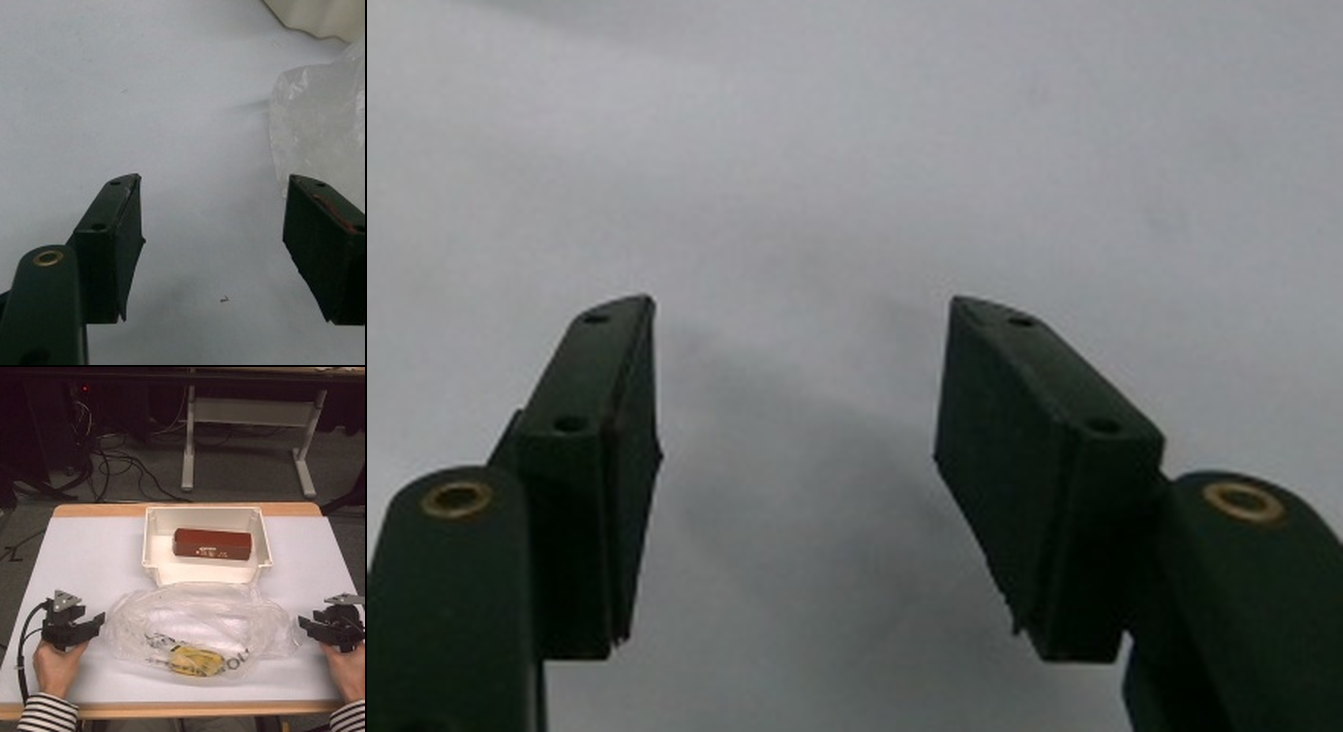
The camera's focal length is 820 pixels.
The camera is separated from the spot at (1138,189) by 14.2 cm.
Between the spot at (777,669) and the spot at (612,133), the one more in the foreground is the spot at (777,669).
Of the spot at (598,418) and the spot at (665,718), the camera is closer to the spot at (598,418).
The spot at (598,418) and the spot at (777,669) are 5.3 cm apart.
